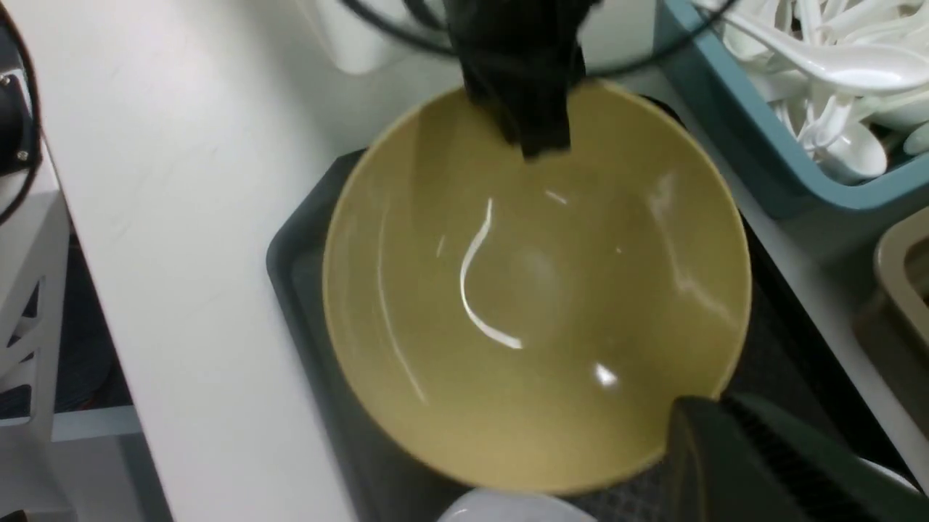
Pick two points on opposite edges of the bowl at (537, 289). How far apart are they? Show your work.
Physical span ≈ 19.6 cm
Edges: (323, 298), (751, 283)
Span in the image = √((751 − 323)² + (298 − 283)²) = 428 px
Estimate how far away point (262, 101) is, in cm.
47.3
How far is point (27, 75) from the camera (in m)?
0.473
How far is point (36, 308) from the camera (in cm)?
52.4
